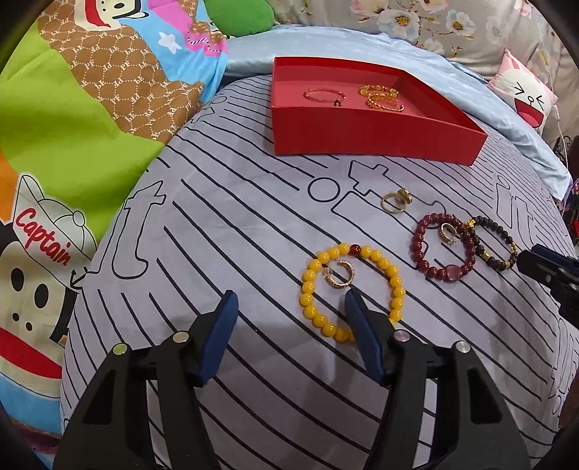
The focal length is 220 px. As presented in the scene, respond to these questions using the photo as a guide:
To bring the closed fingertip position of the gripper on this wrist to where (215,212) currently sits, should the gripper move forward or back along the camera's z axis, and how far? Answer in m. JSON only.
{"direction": "forward", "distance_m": 0.026}

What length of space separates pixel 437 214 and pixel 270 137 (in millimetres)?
174

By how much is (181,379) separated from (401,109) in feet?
1.17

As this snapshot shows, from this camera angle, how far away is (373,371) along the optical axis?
2.52 inches

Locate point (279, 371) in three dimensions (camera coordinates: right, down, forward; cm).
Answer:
(-0.5, 7.1, 10.1)

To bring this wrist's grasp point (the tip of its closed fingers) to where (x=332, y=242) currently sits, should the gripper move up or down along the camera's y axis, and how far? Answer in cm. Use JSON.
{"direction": "up", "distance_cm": 3.0}

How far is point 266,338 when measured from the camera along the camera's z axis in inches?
4.36

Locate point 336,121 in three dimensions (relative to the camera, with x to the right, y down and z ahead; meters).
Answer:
(0.038, -0.093, 0.163)

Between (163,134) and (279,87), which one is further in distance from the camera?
(279,87)

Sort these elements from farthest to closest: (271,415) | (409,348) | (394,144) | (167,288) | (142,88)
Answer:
(142,88) → (394,144) → (167,288) → (271,415) → (409,348)

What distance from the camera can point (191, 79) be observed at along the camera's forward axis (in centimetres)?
28.4

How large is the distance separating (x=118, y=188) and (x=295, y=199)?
20.0 cm

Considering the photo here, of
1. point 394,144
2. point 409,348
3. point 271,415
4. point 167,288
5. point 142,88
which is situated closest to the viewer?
point 409,348

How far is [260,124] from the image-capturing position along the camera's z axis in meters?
0.23

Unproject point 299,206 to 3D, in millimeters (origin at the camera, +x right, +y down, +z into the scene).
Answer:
(7, -20, 159)

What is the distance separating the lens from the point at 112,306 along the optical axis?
0.11m

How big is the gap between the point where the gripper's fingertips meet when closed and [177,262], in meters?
0.08

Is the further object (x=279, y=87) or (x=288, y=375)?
(x=279, y=87)

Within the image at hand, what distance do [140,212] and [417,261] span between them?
215 mm

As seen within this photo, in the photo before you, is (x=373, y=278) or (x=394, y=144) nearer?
(x=373, y=278)

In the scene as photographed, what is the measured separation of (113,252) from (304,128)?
186 mm

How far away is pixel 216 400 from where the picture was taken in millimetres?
89

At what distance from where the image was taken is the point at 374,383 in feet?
0.31

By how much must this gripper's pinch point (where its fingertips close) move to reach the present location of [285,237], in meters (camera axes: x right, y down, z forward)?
(-0.002, -0.033, 0.015)

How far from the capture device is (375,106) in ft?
0.84

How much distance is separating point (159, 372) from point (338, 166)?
0.619 feet

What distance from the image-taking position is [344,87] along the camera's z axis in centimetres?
30.6
